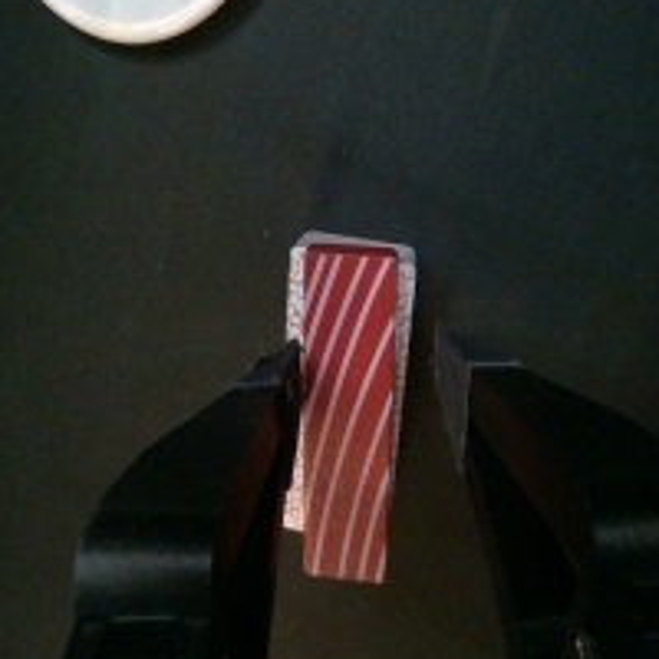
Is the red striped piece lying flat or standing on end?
Lying flat

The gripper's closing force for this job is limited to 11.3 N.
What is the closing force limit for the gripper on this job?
The closing force limit is 11.3 N.

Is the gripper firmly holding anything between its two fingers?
No, there is a clear gap beside the right finger, so the red striped piece isn't firmly gripped.

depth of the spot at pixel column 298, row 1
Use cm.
Along the camera's viewing axis, the spot at pixel column 298, row 1 is 14.6 centimetres out.

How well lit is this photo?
The photo is dimly lit, with a dark background and a slightly soft, grainy look.

